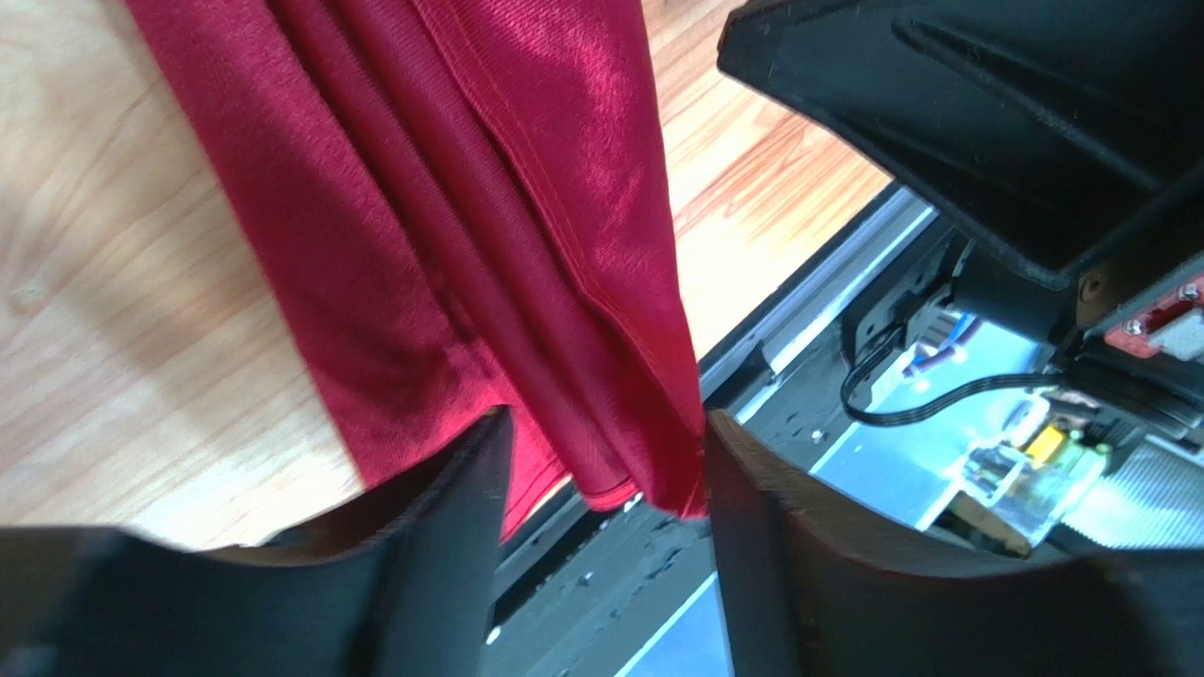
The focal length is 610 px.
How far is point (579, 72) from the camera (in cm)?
13.2
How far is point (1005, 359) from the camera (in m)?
0.536
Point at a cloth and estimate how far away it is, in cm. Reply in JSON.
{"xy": [428, 130], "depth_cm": 12.0}
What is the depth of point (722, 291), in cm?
22.2
